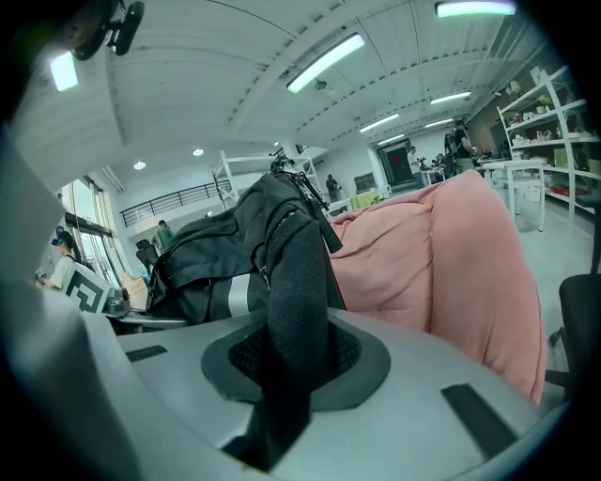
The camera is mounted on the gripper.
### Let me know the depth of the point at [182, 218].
About 6.23 meters

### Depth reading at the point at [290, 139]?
About 3.38 meters

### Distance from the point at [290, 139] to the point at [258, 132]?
About 1.02 meters

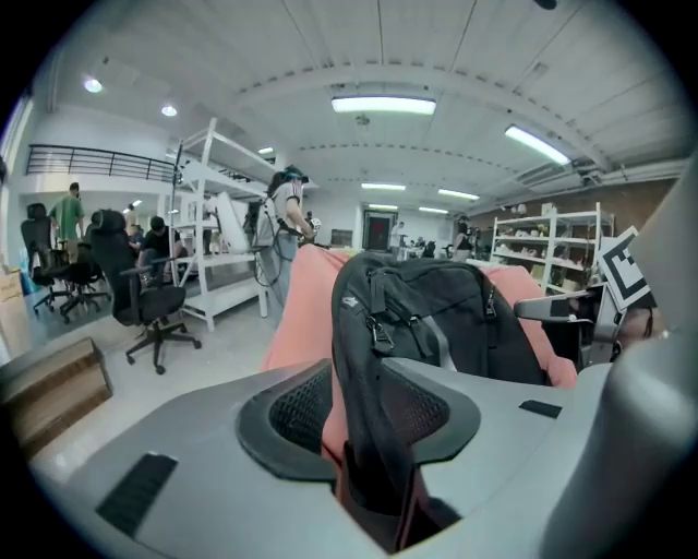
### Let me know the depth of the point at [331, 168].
About 4.02 meters

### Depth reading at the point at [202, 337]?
About 1.19 meters

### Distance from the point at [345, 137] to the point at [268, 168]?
About 1.70 meters

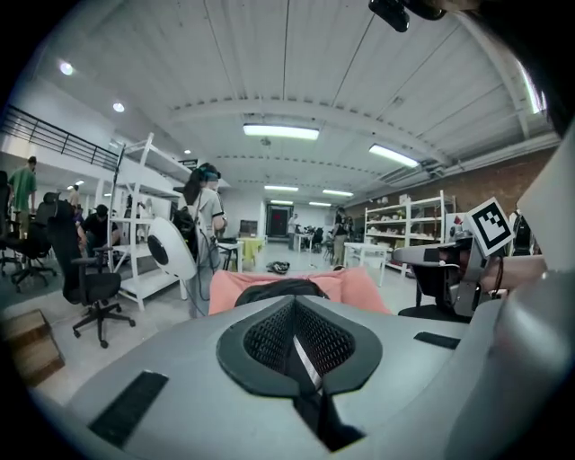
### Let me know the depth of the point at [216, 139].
About 2.49 meters

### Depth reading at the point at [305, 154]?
About 3.17 meters

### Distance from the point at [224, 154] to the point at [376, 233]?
About 5.28 meters

